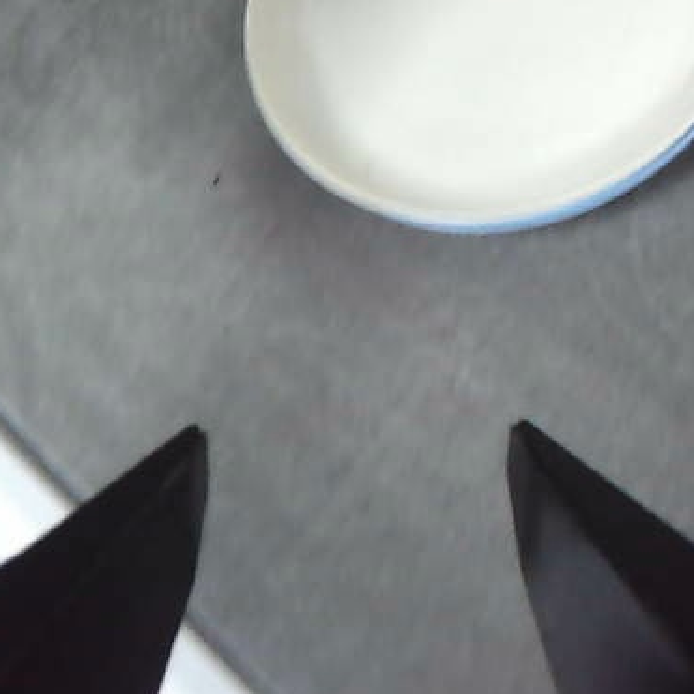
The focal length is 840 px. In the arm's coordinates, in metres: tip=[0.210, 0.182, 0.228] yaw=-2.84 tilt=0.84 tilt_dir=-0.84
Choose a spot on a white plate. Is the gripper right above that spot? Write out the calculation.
White plate: pixel (507, 4)
Going straight down, the gripper lands at: (592, 529)
Offset right in the picture ~ -0.014 m
Offset up in the picture ~ 0.215 m
Picture right, in the arm's axes = (cos(yaw), sin(yaw)) = (cos(-2.84), sin(-2.84)) = (-0.955, -0.297)
Picture up, in the arm's axes = (-sin(yaw), cos(yaw)) = (0.297, -0.955)
Move = offset right * picture right + offset up * picture up = -0.014 * (-0.955, -0.297) + 0.215 * (0.297, -0.955) = (0.077, -0.201) m
Goal = tip + move = (0.210, 0.182) + (0.077, -0.201) = (0.287, -0.019) m
Length of the move = sqrt(0.077**2 + (-0.201)**2) = 0.215 m
Lined up (within 0.02 m)? 0.215 >= 0.02, so no
